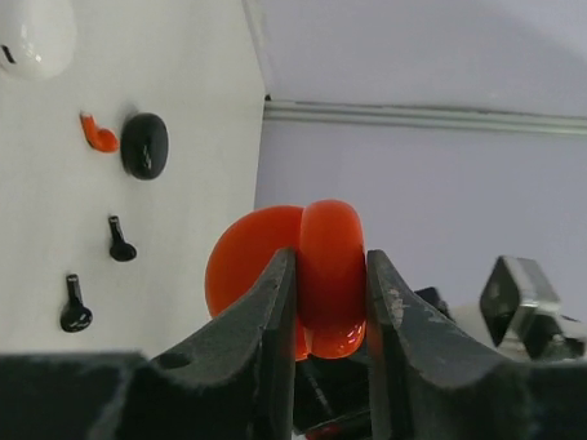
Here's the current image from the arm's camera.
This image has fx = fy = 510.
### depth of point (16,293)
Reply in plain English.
Point (16,293) is at a depth of 0.256 m.

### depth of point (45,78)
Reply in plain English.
Point (45,78) is at a depth of 0.238 m.

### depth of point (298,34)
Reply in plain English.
Point (298,34) is at a depth of 0.781 m.

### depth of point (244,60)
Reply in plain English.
Point (244,60) is at a depth of 0.756 m.

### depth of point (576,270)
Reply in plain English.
Point (576,270) is at a depth of 0.911 m.

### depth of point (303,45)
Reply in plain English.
Point (303,45) is at a depth of 0.813 m.

